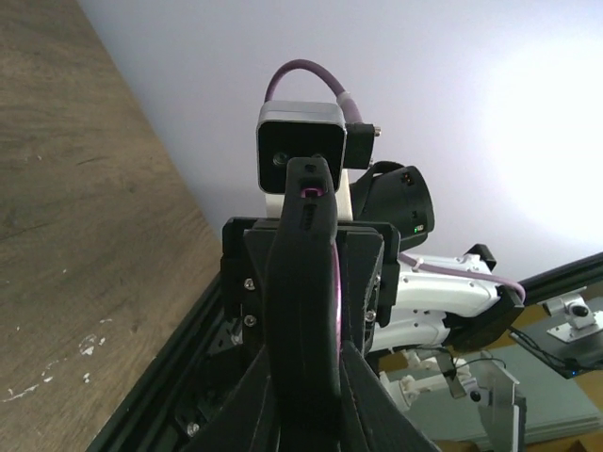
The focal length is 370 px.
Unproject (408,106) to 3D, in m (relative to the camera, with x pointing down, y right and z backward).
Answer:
(-0.225, 0.190, -0.678)

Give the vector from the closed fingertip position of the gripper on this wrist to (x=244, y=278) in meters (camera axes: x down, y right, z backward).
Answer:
(-0.007, -0.035, -0.115)

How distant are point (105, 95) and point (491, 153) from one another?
0.681 metres

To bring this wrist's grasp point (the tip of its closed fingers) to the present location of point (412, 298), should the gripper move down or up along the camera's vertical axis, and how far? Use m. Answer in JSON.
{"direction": "down", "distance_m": 0.038}

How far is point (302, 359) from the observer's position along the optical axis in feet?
0.218

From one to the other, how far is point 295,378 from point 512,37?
2.450ft

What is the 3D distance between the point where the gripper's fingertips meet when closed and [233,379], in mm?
439

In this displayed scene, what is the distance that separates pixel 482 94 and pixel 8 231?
0.717 meters

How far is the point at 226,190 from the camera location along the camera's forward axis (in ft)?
2.476

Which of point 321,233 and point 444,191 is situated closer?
point 321,233

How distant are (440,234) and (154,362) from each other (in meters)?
0.571

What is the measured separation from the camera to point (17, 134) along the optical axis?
399 millimetres

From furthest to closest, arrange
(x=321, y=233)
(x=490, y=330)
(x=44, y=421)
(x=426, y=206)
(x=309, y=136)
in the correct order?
1. (x=490, y=330)
2. (x=44, y=421)
3. (x=426, y=206)
4. (x=309, y=136)
5. (x=321, y=233)

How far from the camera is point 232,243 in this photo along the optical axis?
0.206 metres

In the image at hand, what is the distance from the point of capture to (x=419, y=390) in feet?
4.527

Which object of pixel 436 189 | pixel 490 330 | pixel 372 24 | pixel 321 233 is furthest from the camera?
pixel 436 189

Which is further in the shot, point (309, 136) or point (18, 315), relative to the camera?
point (18, 315)

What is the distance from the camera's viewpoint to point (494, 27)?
62.0 centimetres

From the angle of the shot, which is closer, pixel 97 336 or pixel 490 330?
pixel 97 336

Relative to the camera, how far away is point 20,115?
1.355 feet

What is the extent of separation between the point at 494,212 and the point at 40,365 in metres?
0.750

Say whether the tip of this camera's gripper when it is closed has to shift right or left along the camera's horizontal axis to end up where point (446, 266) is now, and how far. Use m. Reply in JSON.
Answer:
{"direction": "right", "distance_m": 0.154}

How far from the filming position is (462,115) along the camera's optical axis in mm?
672

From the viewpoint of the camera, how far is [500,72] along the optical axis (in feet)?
2.102

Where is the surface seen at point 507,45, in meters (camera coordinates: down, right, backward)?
(-0.315, 0.347, -0.626)

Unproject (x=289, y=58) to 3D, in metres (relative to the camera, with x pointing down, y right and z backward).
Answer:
(-0.312, -0.029, -0.673)

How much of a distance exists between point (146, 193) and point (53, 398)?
0.329m
